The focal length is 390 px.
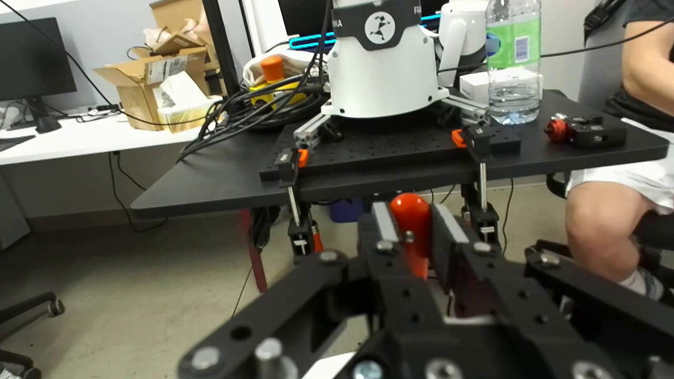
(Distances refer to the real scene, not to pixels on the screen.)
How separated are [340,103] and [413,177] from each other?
6.84 inches

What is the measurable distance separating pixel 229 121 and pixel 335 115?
0.217 m

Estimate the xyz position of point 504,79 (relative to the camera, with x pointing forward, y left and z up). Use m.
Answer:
(0.493, -0.215, 0.140)

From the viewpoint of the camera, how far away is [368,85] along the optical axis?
0.494 metres

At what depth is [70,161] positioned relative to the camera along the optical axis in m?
2.143

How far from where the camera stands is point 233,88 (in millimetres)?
721

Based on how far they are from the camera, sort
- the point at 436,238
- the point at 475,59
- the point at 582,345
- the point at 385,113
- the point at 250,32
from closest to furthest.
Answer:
1. the point at 582,345
2. the point at 436,238
3. the point at 385,113
4. the point at 475,59
5. the point at 250,32

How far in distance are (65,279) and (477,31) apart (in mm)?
2092

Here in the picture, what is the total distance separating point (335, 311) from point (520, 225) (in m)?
1.815

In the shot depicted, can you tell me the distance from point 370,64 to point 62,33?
1.992 metres

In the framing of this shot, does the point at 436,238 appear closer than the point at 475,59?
Yes

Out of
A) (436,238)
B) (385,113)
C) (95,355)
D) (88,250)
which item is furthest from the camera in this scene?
(88,250)

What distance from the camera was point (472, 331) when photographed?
0.096 meters

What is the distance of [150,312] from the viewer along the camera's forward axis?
5.037 feet

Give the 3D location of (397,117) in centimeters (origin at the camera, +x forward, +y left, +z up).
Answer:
(51.1, -8.2, 9.5)

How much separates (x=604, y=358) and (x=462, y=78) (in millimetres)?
625

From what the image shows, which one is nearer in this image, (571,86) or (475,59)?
(475,59)

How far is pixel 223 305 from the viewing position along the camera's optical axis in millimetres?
1504

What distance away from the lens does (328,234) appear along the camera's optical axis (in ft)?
5.992

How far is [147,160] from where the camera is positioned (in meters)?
2.093

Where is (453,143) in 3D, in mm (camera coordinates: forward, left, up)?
(442, -134, 52)

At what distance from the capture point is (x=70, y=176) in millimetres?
2182

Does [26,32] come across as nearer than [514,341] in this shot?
No
